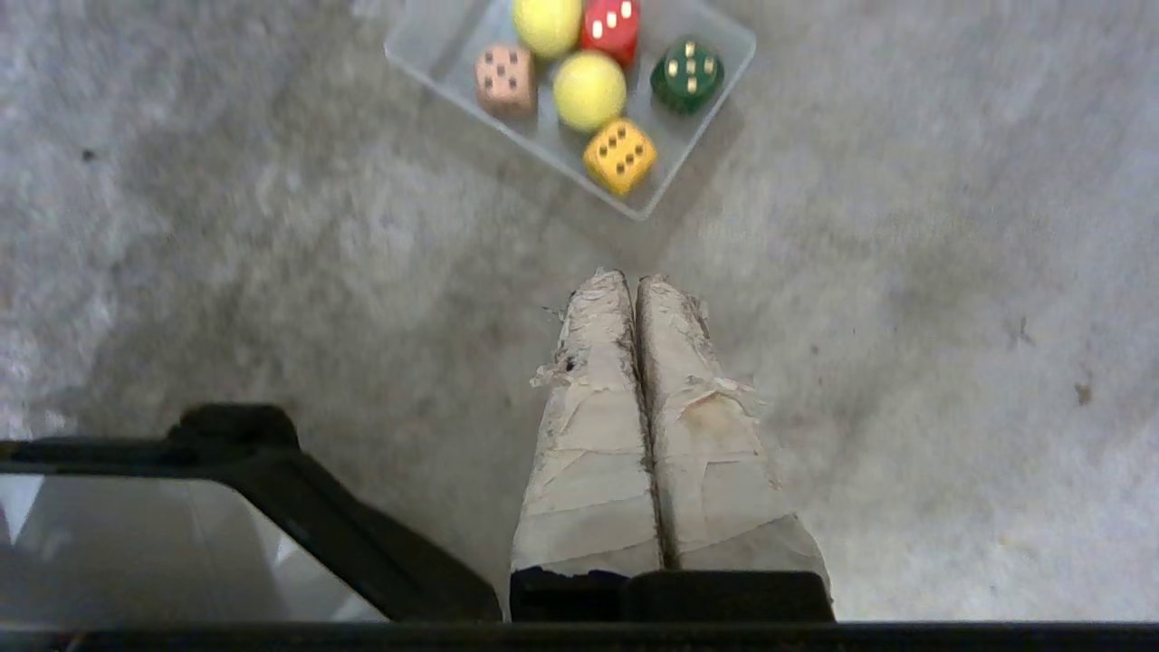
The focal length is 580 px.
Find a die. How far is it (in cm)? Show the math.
Position in the image: (621, 150)
Opposite edges: (596, 180), (643, 133)
Apparent size = √((643 − 596)² + (180 − 133)²) = 66 px
True size ≈ 5.7 cm
Distance from the camera = focal length × true size ÷ apparent size = 580 × 5.7 ÷ 66 = 50.1 cm
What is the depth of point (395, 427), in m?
0.570
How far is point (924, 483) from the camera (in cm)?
55.4
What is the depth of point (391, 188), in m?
0.564
